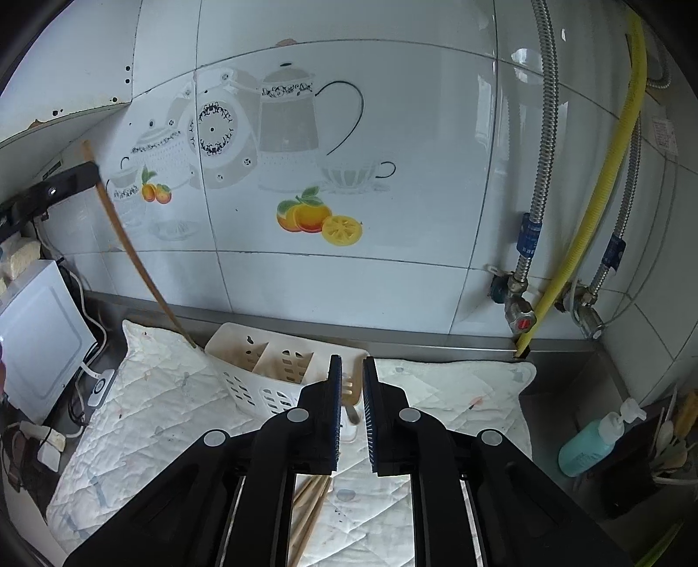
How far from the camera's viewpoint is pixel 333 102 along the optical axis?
0.215 meters

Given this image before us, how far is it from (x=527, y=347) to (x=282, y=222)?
0.388 metres

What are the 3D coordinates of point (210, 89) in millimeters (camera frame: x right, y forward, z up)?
(-155, 206, 235)

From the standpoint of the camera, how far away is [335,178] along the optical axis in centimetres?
26.3

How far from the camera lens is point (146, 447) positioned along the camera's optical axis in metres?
0.287

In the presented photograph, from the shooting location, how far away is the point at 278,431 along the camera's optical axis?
2.52 inches

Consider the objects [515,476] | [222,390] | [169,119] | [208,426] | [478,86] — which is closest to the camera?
[515,476]

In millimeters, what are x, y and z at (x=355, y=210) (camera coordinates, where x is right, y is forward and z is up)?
(8, 282, 94)

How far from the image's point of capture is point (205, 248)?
335 mm

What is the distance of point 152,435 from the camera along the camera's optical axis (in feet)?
1.008

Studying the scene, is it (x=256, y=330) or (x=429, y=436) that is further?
(x=256, y=330)

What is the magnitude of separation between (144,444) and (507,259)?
23.40 inches

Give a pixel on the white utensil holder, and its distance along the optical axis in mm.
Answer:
(279, 371), 331 mm

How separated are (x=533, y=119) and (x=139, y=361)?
74.9cm

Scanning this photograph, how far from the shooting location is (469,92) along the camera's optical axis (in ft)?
0.612

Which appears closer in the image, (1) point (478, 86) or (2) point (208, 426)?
(1) point (478, 86)

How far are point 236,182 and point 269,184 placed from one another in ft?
0.145

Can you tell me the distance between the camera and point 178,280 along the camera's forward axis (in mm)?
378
